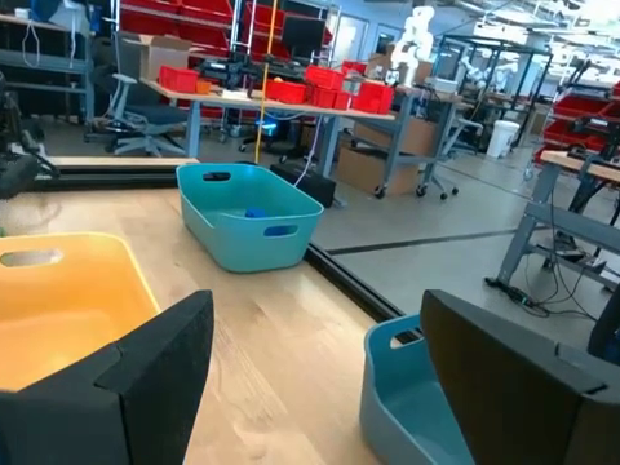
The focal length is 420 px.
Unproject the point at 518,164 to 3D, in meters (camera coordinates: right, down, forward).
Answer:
(2.594, -0.847, 5.410)

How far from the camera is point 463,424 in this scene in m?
0.089

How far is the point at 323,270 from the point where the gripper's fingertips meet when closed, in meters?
0.410

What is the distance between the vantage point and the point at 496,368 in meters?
0.077

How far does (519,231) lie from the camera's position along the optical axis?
2.485 meters

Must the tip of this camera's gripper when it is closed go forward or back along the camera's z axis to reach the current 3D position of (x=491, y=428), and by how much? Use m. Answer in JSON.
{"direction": "back", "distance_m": 0.030}

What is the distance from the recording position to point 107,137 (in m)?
3.408

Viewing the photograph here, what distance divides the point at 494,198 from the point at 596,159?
2.273m

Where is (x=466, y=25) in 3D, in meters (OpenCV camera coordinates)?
(1.756, -2.336, 4.826)

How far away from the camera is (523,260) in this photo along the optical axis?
2.922 metres

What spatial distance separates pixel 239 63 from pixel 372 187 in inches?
63.41

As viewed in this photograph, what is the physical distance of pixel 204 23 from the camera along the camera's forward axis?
3.368 m

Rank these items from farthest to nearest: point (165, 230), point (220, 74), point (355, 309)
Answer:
point (220, 74) → point (165, 230) → point (355, 309)

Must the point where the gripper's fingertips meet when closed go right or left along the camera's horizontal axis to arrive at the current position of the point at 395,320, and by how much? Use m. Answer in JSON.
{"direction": "right", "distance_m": 0.061}

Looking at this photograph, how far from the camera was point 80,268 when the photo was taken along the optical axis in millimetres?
337

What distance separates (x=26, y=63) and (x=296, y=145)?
243.1 cm

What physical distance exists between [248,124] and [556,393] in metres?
4.340

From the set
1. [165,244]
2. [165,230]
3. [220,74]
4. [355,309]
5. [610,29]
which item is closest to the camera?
[355,309]

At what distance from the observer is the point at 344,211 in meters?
3.219

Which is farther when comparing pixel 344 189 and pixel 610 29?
pixel 610 29

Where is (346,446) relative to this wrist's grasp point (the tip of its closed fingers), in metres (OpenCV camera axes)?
(0.024, 0.132, 0.185)

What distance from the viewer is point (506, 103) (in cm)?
499.9

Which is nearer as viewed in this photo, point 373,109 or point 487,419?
point 487,419

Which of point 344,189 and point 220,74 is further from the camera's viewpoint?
point 344,189

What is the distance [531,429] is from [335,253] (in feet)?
7.937

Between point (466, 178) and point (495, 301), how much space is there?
2.911 meters

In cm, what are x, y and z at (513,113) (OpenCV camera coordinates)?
(239.5, -141.4, 511.6)
